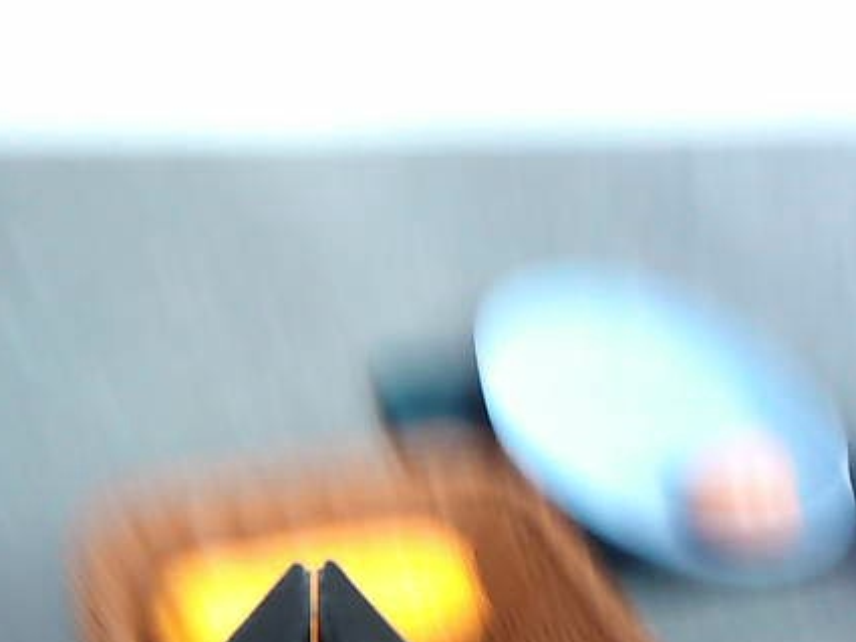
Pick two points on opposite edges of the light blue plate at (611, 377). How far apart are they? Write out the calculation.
True size ~ 22.8 cm
Edge pixels: (475, 330), (852, 526)
Apparent size = sqrt((852 - 475)**2 + (526 - 330)**2) = 425 px
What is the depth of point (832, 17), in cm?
93.5
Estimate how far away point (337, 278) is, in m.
0.621
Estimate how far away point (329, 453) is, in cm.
48.3
